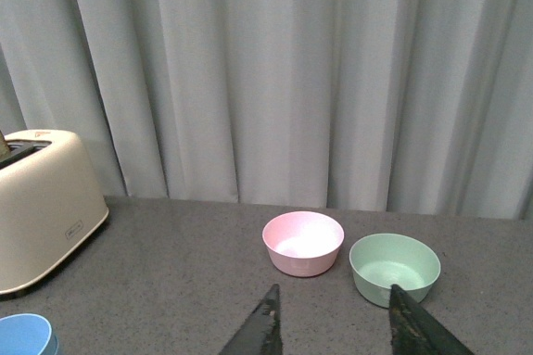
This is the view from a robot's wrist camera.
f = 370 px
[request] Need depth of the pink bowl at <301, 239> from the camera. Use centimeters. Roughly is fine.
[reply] Roughly 60 centimeters.
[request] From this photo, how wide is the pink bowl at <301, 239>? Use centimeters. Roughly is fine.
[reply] Roughly 11 centimeters.
